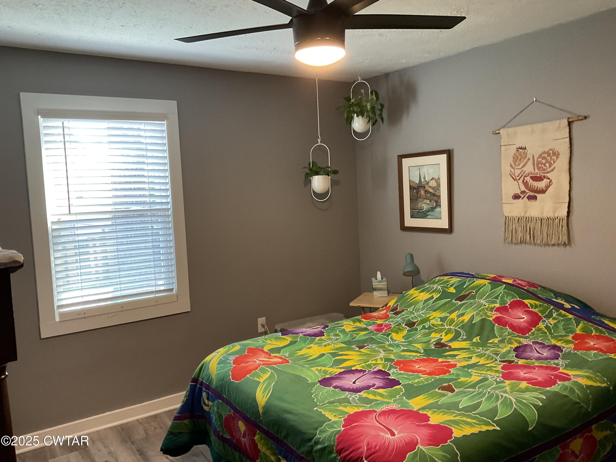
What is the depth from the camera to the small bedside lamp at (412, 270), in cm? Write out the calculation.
Edges: (408, 253), (412, 288)
Actual size parallel to the image plane ≈ 26.5 cm
Size in the image = √((412 − 408)² + (288 − 253)²) = 35 px
Focal length ≈ 520 px
Distance from the camera = focal length × actual size ÷ size in the image = 520 × 26.5 ÷ 35 = 393.7 cm
